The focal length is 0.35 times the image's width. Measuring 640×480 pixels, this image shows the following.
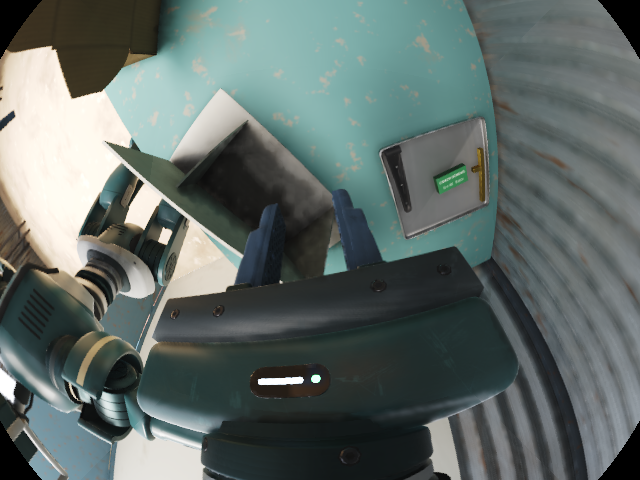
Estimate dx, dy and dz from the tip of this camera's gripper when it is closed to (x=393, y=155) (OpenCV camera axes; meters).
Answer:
(0.152, -0.144, 0.245)

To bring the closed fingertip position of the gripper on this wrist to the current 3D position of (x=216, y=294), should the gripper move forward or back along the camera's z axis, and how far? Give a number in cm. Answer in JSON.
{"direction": "back", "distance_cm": 8.1}

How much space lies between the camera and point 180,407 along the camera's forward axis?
0.124 feet

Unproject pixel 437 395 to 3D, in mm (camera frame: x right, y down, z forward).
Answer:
(24, 31, 32)

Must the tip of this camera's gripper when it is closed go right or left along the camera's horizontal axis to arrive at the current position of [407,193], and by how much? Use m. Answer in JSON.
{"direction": "right", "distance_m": 0.202}

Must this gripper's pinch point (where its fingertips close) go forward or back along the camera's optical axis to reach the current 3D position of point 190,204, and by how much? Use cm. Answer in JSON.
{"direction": "forward", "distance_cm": 6.2}

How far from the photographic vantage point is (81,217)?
120.9 centimetres

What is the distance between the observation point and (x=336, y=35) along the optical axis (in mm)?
263

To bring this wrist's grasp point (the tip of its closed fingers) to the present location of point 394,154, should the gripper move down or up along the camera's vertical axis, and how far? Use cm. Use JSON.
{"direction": "up", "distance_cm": 14.5}

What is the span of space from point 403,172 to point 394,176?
0.022m

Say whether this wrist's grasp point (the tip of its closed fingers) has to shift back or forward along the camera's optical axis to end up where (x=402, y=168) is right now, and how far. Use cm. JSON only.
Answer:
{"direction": "forward", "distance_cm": 26.9}

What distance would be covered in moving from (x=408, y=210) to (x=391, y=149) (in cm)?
16.0

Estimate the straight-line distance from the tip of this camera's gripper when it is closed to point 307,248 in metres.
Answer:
0.295

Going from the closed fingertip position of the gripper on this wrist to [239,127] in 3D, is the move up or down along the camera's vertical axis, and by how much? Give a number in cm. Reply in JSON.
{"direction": "up", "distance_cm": 17.0}

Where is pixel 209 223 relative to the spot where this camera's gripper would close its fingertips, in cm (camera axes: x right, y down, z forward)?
(-10.7, 0.4, 6.0)

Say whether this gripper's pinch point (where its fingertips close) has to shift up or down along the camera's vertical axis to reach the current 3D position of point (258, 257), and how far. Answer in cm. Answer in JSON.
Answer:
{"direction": "down", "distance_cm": 2.9}

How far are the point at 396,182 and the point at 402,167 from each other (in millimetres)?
36

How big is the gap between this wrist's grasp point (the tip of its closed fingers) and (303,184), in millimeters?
305

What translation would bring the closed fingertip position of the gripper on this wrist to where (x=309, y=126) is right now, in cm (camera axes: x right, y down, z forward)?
(-1.1, -18.7, 21.9)

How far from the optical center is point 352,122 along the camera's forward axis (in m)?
0.368
